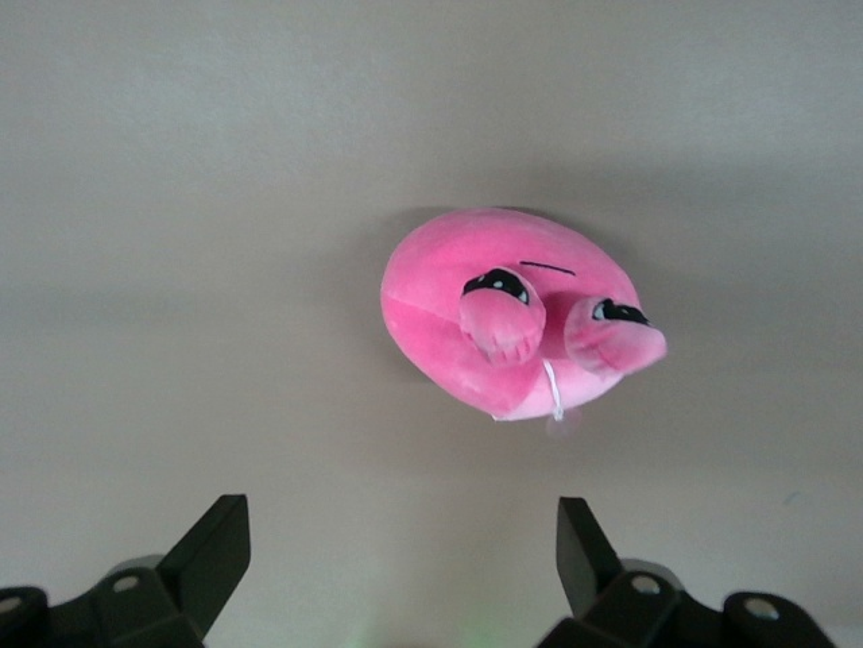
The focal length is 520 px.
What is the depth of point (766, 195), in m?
0.42
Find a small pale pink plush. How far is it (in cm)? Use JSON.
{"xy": [504, 304], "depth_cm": 25.8}
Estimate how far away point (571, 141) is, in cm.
40.3
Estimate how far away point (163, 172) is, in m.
0.41
